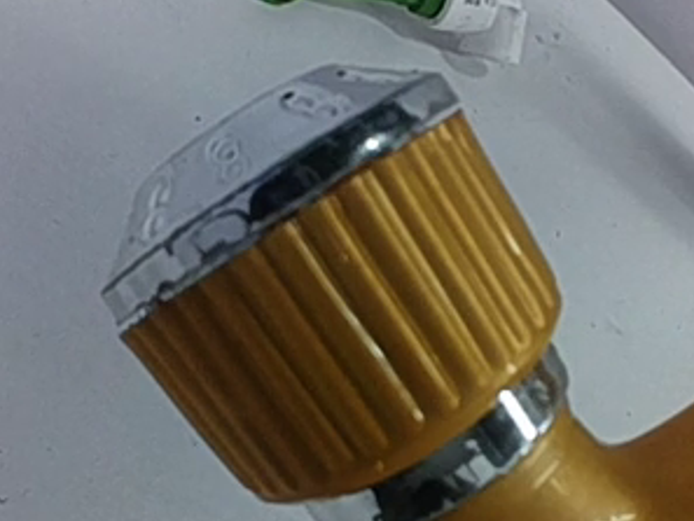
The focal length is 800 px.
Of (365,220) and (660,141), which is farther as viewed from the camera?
(660,141)

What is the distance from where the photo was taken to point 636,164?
0.493 m

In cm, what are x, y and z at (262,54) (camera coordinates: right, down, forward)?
(-3.8, -9.0, 34.2)

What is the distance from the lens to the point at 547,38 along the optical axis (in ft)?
1.675

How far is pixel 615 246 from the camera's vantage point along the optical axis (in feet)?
1.403

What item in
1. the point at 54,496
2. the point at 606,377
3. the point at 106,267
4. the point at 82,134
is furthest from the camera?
the point at 606,377

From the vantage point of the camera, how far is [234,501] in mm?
233

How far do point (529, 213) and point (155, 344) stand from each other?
35.0 centimetres

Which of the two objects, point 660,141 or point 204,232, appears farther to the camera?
point 660,141

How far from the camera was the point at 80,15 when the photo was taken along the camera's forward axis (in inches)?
11.61

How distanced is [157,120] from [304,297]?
249 mm

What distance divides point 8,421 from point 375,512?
17.3cm

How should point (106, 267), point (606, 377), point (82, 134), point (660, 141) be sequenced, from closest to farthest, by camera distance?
point (106, 267) → point (82, 134) → point (606, 377) → point (660, 141)

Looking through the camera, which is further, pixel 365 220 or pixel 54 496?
pixel 54 496

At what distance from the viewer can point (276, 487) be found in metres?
0.064

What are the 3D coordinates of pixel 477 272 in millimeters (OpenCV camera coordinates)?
(10, 1, 63)

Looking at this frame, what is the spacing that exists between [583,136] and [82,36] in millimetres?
304

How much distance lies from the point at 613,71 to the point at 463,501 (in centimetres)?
54.2

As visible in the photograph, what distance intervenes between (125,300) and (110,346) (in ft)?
0.604

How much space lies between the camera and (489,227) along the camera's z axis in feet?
0.213

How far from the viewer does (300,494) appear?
0.064 m

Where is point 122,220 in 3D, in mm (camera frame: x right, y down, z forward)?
(-76, -14, 261)

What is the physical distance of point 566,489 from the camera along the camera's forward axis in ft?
0.224
